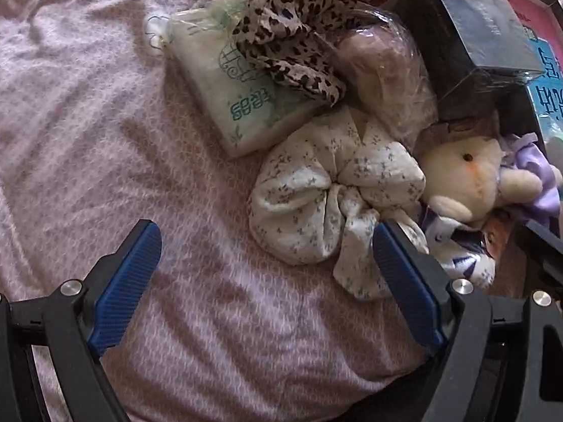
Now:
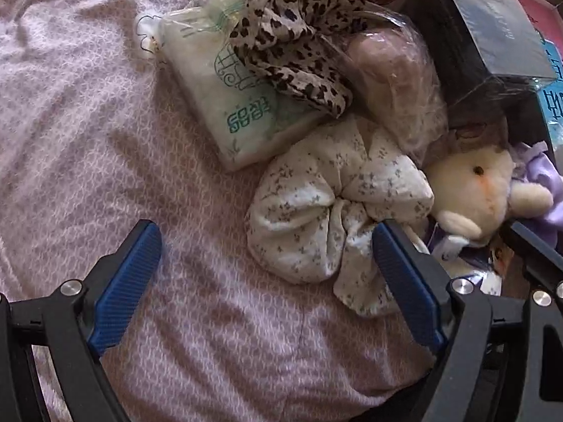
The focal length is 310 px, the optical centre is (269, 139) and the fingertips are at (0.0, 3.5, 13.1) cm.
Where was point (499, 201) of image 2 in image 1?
[488, 186]
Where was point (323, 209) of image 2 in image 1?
[320, 192]
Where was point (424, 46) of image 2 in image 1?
[411, 41]
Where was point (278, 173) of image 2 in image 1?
[277, 159]
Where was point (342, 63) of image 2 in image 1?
[335, 58]
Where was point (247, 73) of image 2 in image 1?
[248, 66]
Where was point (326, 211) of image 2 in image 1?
[322, 194]
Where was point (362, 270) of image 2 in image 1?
[360, 255]
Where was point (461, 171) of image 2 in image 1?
[451, 158]
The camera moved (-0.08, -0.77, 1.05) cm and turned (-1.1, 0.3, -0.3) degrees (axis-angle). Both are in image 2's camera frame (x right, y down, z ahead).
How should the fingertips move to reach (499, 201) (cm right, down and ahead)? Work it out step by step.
In image 1: (488, 186)
Lens distortion: too large to triangulate
Depth ≈ 11.1 cm
Right of the camera ≈ 10.5 cm
Down from the camera ≈ 2.8 cm
Offset = (right, down, depth) − fingertips = (10.5, 2.8, 11.1) − (0.0, 3.5, 13.1) = (10.5, -0.7, -2.0) cm
Between the fingers? no
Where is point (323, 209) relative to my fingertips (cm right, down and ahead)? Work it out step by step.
In image 1: (320, 192)
Lens distortion: small
Without the rotation = (320, 192) rotated by (1.1, -0.3, 0.3) degrees = (318, 186)
Parallax in y = 186 − 209 = -23 px
Pixels from centre = 186 − 139 = 47 px
Depth = (focal length × move down − pixels from centre × move ahead) ÷ parallax = (310 × (-0.77) − 47 × 1.05) ÷ (-23) = (-238.7 − 49.35) ÷ (-23) = -288.05 ÷ (-23) = 12.5 cm
Right of the camera = (x − centre x) × depth ÷ focal length = (323 − 269) × 12.5 ÷ 310 = 2.2 cm
Down from the camera = (y − centre y) × depth ÷ focal length = (209 − 139) × 12.5 ÷ 310 = 2.8 cm
Offset = (right, down, depth) − fingertips = (2.2, 2.8, 12.5) − (0.0, 3.5, 13.1) = (2.2, -0.7, -0.6) cm
Between the fingers? maybe
